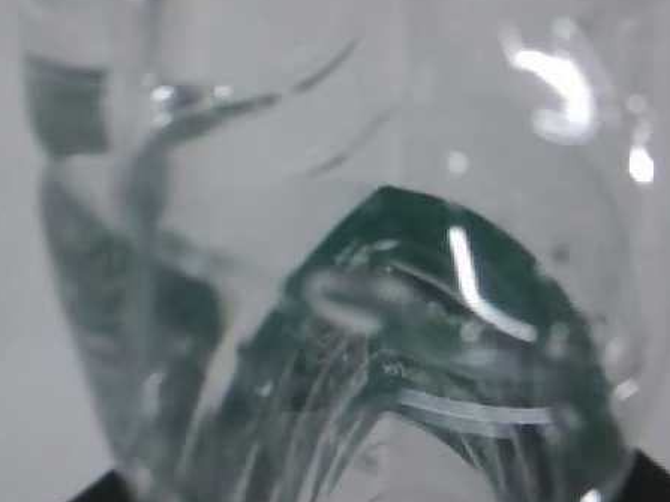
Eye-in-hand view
1. Tell me how far into the scene pixel x=33, y=427 sits, measured from the camera.
Roughly 12.8 inches
2. Please verify whether the lens is less than 7 inches from pixel x=44, y=277.
No
3. Tell me the distance between the camera and pixel x=23, y=304.
Roughly 11.9 inches
